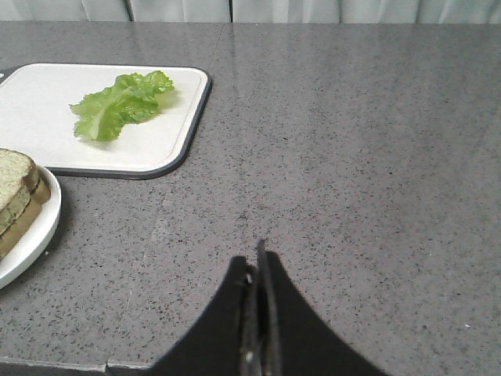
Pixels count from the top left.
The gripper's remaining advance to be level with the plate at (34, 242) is 21.2cm.
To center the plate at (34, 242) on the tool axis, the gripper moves 20.0cm left and 10.8cm down.
